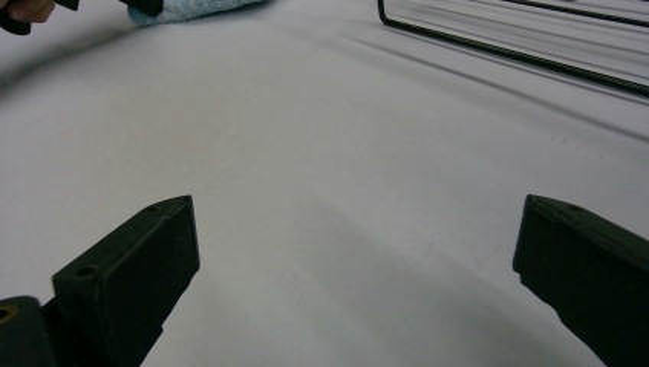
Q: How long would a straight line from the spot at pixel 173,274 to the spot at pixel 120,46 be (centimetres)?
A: About 34.3 centimetres.
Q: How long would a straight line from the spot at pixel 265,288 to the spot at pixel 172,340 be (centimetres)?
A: About 4.4 centimetres.
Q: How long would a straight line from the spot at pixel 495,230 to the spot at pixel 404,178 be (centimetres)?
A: About 4.5 centimetres.
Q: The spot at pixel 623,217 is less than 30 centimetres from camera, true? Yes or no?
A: Yes.
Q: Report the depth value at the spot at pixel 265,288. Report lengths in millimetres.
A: About 143 millimetres.
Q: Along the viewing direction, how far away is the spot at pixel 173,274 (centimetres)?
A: About 7.9 centimetres.
